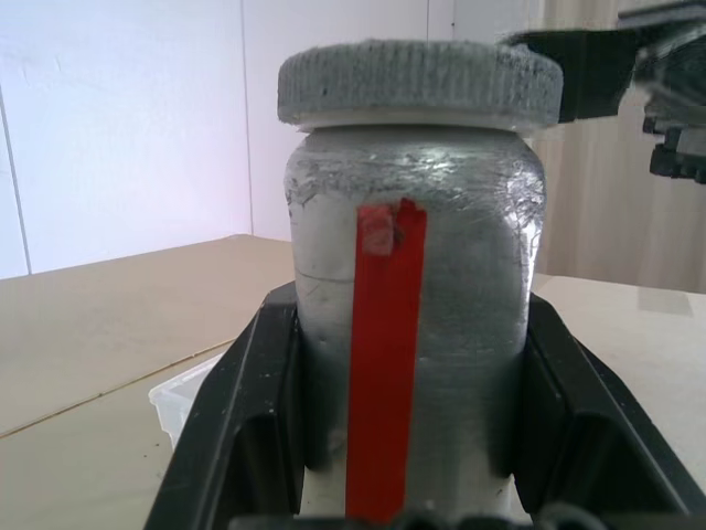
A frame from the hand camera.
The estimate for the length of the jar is 7 centimetres.
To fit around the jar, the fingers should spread 4 centimetres.
